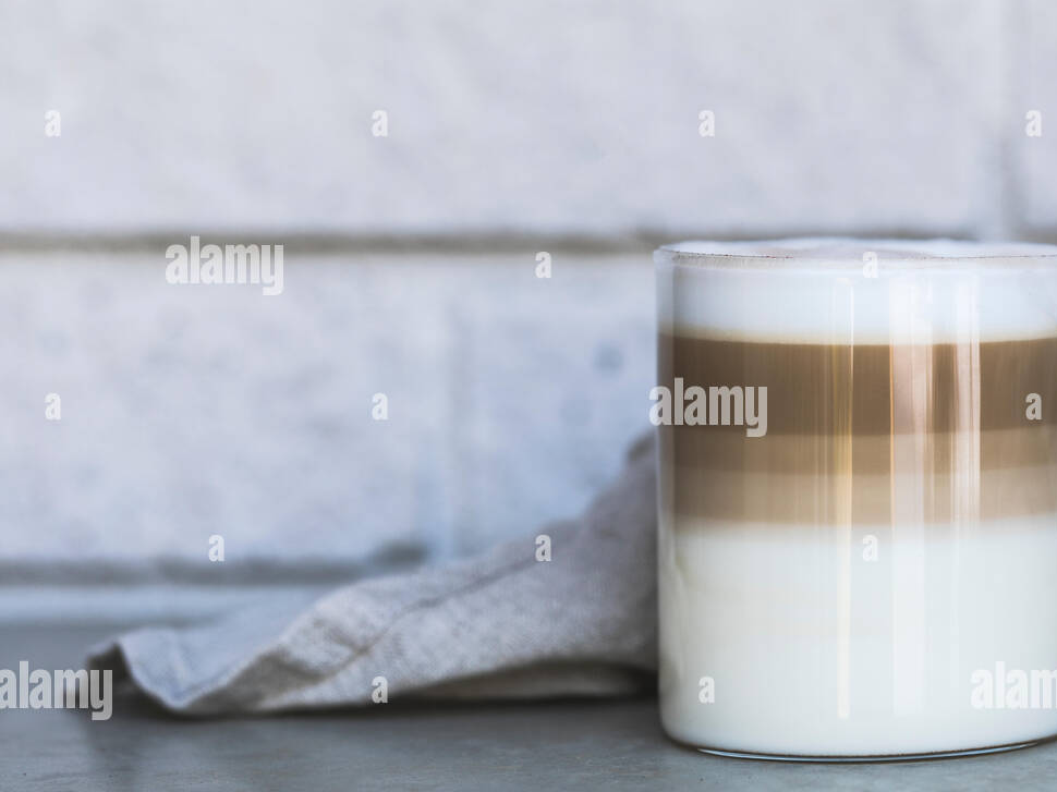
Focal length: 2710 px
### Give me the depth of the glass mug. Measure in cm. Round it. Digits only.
51

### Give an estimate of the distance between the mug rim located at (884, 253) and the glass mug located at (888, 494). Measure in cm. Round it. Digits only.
6

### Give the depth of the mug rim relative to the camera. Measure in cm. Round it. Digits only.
54

